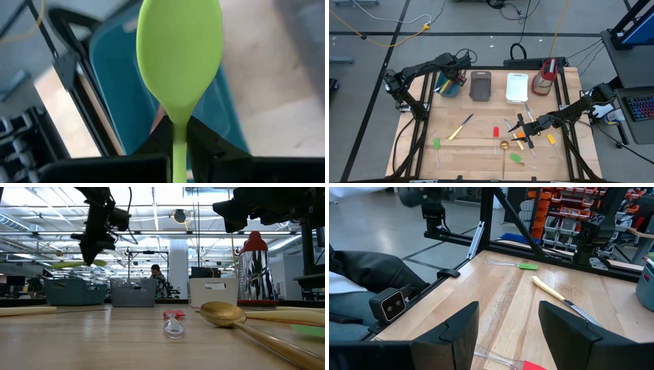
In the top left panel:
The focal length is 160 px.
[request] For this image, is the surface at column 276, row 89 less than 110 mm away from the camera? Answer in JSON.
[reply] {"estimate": false}
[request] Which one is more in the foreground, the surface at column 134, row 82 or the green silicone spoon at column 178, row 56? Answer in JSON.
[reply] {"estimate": "green silicone spoon at column 178, row 56"}
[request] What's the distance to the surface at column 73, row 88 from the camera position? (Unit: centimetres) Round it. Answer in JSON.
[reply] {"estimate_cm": 32}
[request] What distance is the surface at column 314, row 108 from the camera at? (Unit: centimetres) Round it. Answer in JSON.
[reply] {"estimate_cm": 19}
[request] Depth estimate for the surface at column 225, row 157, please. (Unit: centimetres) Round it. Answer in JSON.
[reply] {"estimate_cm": 6}
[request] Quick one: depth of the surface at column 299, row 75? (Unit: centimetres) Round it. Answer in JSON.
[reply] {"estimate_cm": 19}
